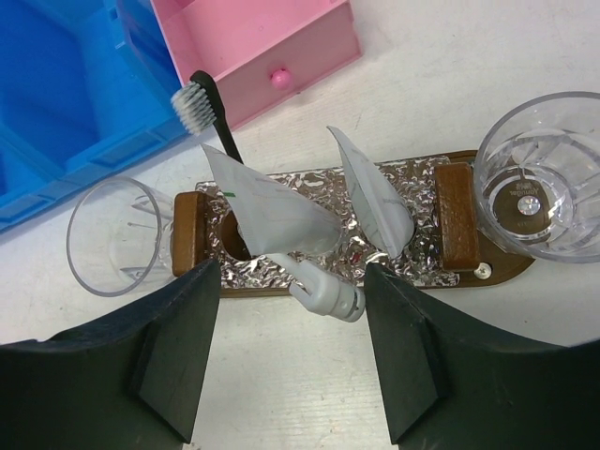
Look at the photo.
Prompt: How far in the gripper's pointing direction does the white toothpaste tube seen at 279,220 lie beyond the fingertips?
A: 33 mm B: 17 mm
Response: B

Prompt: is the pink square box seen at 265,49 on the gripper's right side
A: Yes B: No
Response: B

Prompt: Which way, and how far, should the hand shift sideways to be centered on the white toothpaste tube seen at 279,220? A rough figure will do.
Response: 5 mm left

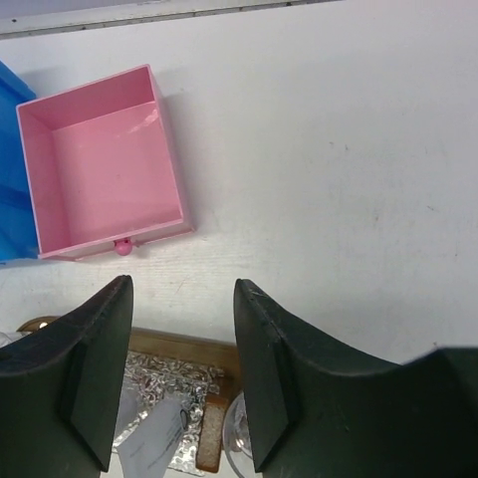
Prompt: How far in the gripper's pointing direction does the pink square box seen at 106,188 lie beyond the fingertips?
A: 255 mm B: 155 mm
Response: A

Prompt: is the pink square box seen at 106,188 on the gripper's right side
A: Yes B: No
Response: B

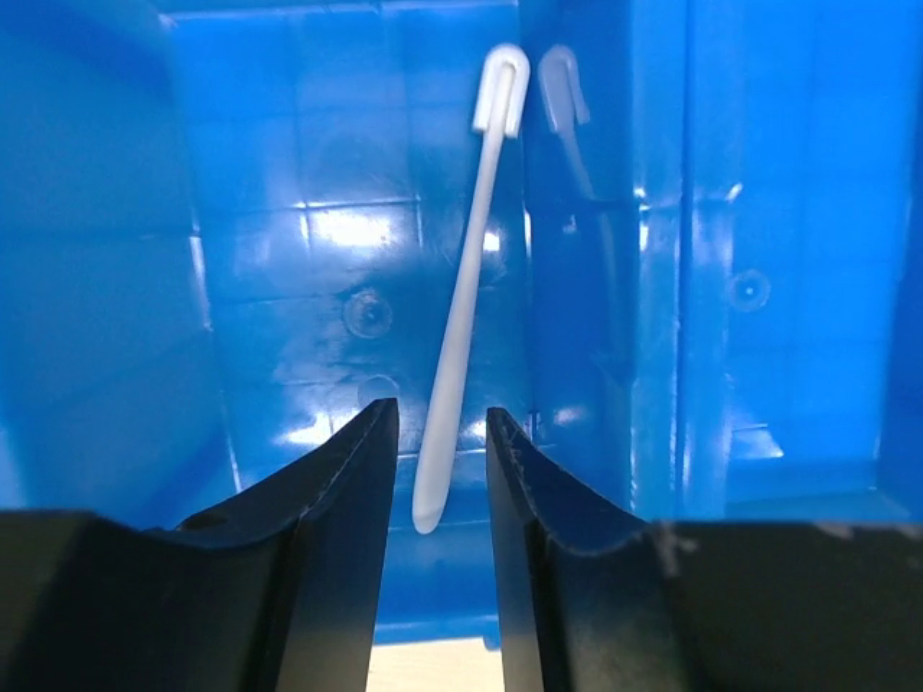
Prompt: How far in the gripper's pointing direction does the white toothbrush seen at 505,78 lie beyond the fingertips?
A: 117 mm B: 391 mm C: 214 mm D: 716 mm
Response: A

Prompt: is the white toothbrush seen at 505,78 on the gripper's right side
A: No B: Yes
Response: B

